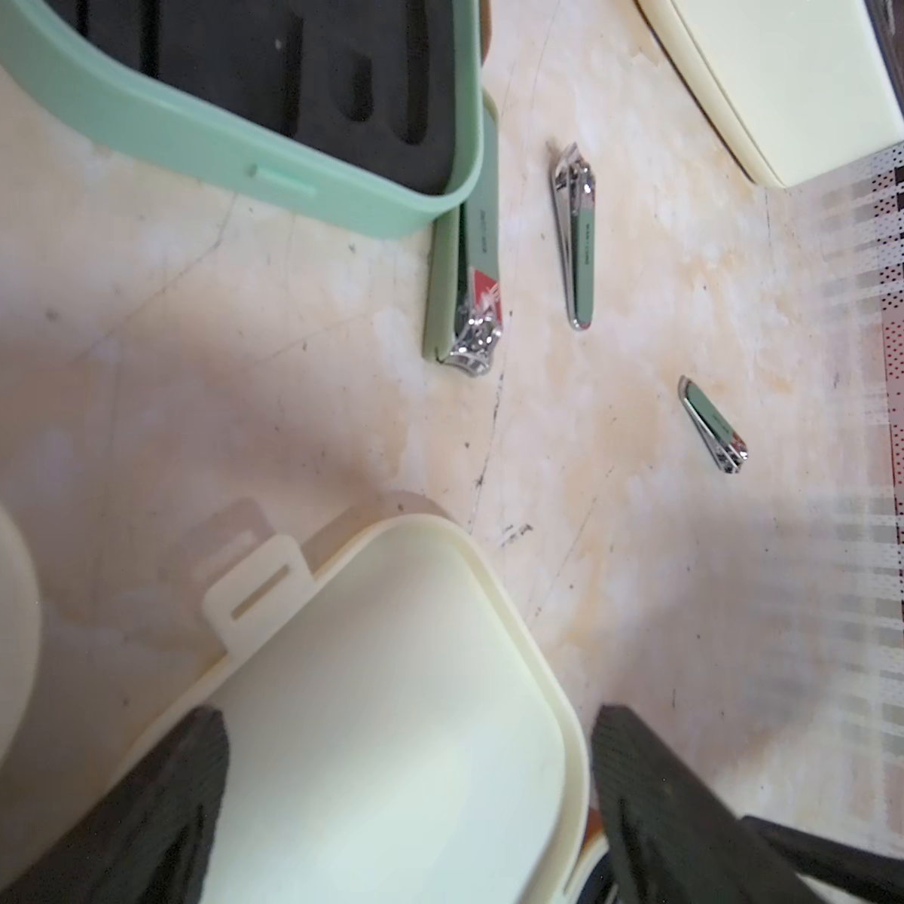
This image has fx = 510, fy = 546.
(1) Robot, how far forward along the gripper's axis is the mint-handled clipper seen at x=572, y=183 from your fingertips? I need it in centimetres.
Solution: ~13.7 cm
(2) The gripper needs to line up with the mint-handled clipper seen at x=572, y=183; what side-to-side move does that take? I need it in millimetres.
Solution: 60 mm to the right
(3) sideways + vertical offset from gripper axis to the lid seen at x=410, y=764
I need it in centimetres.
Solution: 0.2 cm to the right and 3.4 cm down
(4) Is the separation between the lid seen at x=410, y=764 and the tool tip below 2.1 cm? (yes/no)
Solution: no
